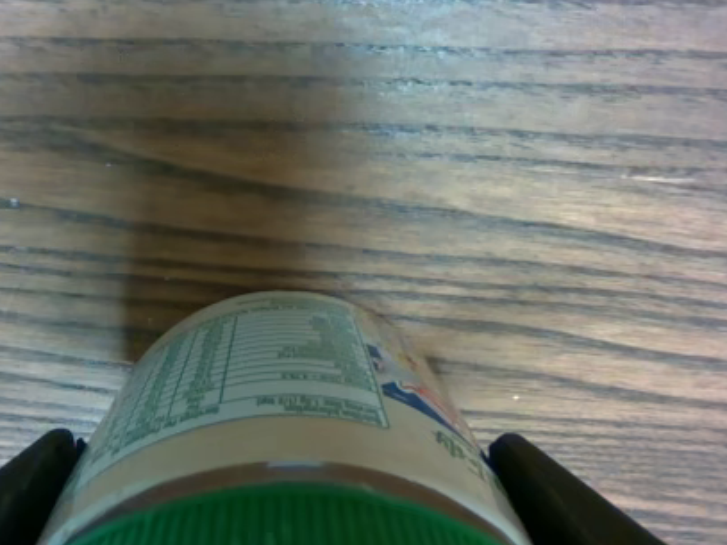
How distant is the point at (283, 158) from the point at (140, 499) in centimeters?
7
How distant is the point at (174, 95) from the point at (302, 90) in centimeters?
2
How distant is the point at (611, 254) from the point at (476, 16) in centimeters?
5
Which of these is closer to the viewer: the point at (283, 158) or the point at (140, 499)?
point at (140, 499)
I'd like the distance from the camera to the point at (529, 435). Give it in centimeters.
13
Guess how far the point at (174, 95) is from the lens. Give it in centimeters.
10
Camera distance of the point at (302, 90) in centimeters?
10
